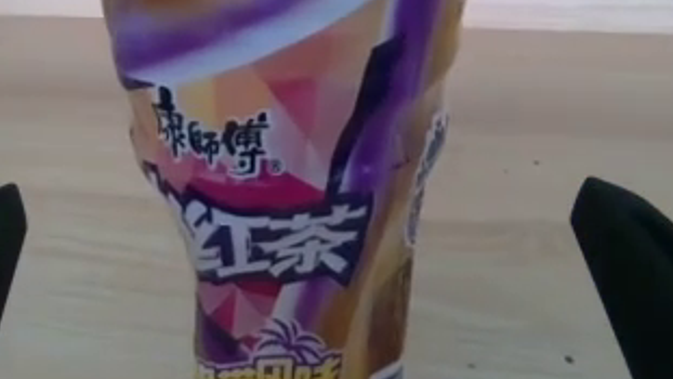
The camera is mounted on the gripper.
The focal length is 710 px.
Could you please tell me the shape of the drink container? Roughly cylindrical, narrowing lower down
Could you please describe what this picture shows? A drink bottle with a colorful purple, pink and brown label printed with Chinese characters is in front of a pale wood-grain surface, with a dark gripper finger on each side.
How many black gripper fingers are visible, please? Two gripper fingers
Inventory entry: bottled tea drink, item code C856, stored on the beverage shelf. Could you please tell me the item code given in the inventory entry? The item code is C856.
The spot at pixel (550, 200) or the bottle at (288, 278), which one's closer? The bottle at (288, 278)
